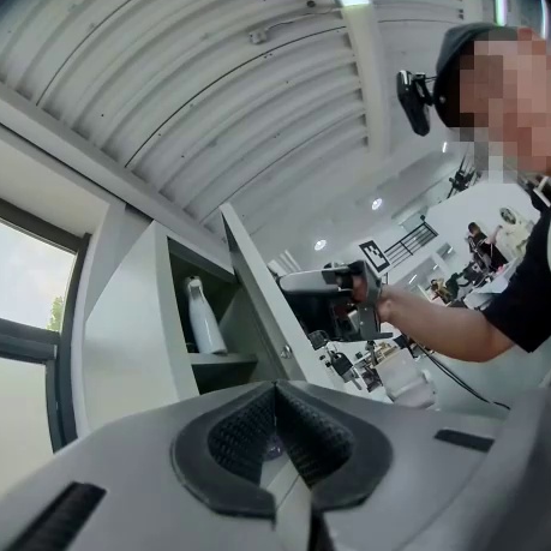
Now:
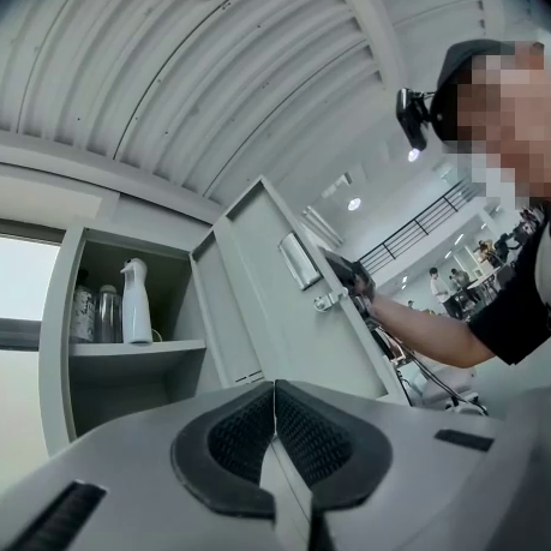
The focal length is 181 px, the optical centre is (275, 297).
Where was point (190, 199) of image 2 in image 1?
[188, 223]
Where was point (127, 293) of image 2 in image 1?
[195, 307]
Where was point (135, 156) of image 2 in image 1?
[146, 170]
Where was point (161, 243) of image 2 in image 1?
[221, 266]
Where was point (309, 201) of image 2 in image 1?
[293, 241]
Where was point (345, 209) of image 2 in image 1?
[311, 249]
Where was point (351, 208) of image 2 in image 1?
[317, 248]
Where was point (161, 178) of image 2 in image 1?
[165, 198]
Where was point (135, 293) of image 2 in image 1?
[203, 308]
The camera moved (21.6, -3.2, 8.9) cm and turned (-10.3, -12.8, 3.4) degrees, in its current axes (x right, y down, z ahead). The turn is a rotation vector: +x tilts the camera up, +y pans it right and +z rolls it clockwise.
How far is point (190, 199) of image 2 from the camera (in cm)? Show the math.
In image 1: (188, 223)
Lens distortion: too large to triangulate
Depth ≈ 117.6 cm
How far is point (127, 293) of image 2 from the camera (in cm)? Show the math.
In image 1: (195, 307)
Lens distortion: too large to triangulate
Depth ≈ 31.1 cm
